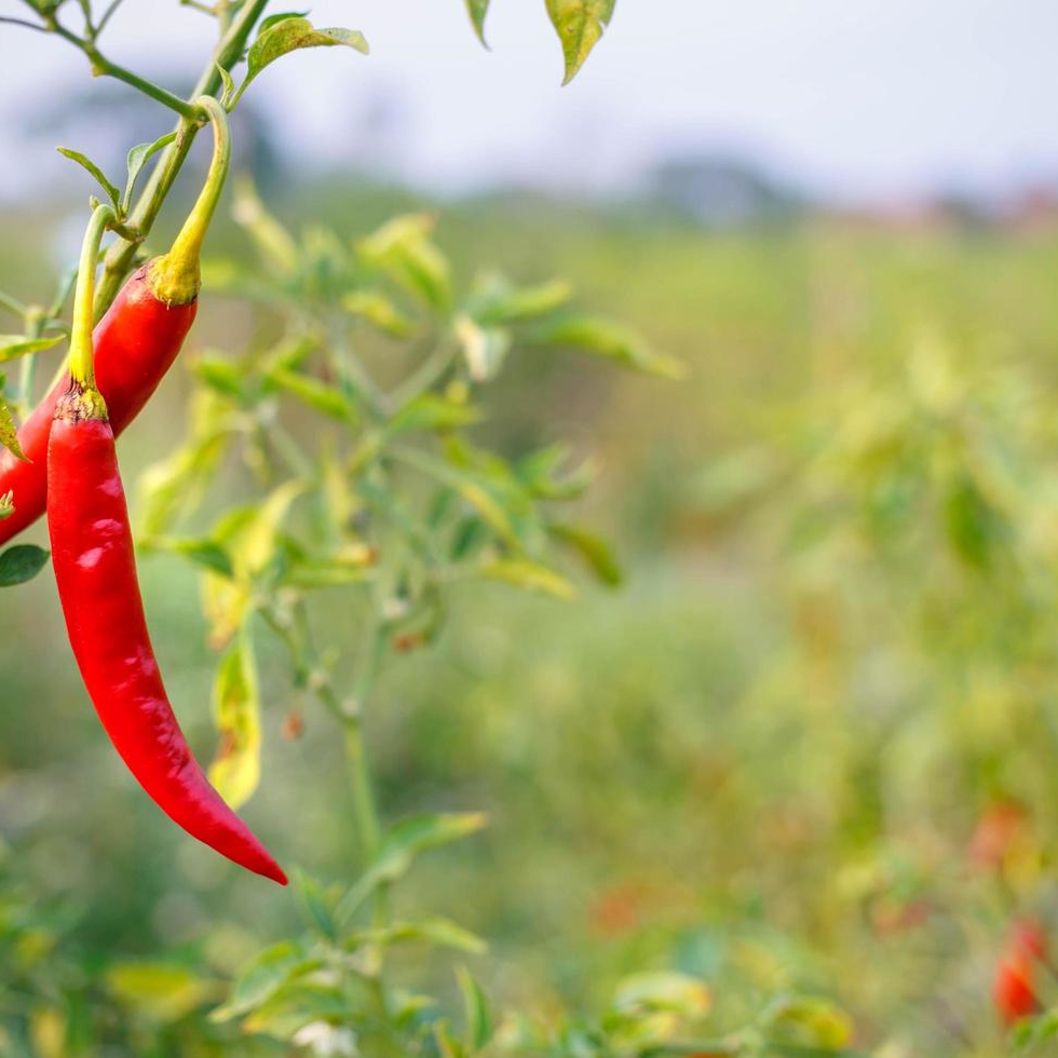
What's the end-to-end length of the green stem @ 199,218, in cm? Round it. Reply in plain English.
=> Approximately 4 centimetres.
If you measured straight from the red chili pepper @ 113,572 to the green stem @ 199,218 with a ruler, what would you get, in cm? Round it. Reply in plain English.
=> Roughly 7 centimetres in a straight line.
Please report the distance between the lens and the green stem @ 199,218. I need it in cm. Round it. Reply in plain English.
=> About 26 centimetres.
